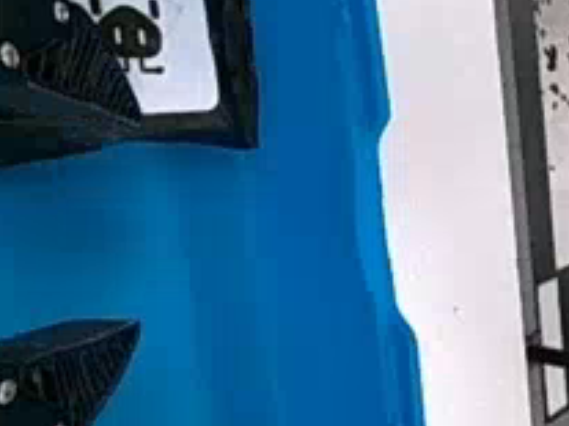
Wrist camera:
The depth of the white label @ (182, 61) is 23.8 centimeters.
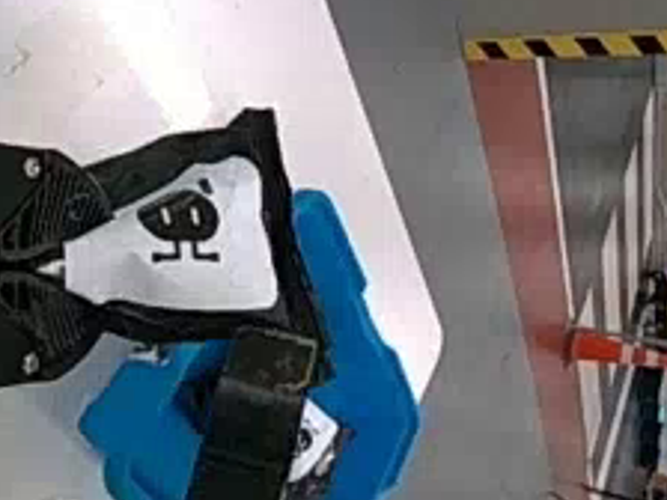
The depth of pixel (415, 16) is 228.2 centimeters.
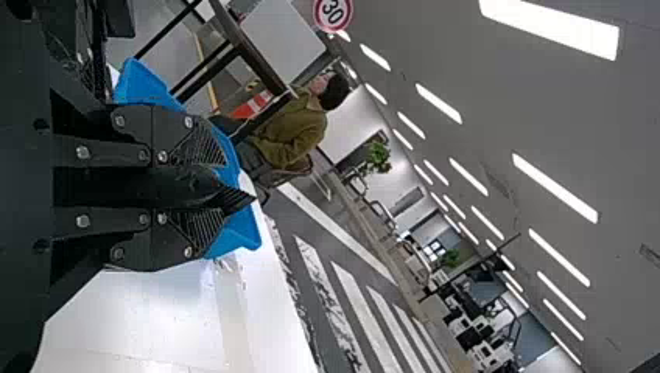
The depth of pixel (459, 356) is 654.3 centimeters.
